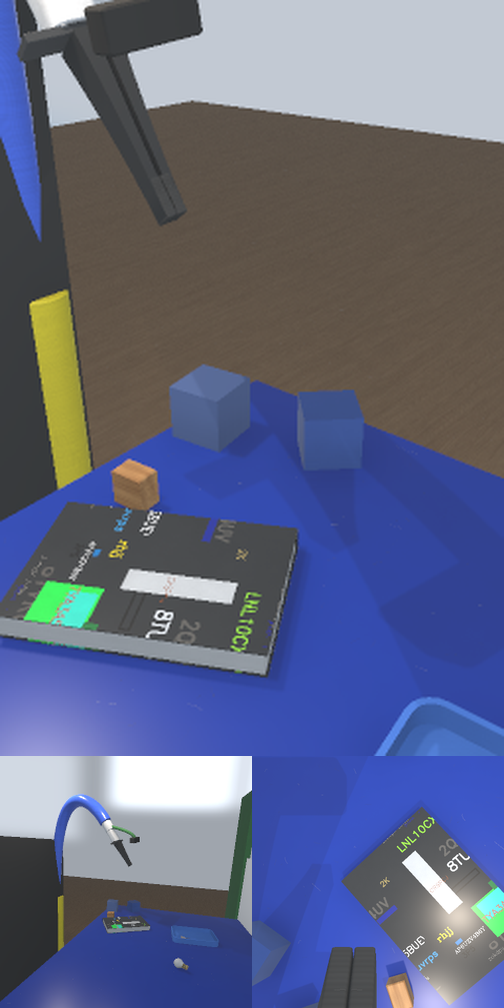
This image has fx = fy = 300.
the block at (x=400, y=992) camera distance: 34 cm.
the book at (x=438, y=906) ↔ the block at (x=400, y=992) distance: 11 cm.
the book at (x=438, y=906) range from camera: 35 cm.
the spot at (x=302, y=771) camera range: 40 cm.
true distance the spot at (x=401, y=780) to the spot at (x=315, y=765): 12 cm.
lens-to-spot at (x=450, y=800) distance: 37 cm.
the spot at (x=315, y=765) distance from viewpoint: 40 cm.
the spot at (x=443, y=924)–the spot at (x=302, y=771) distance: 27 cm.
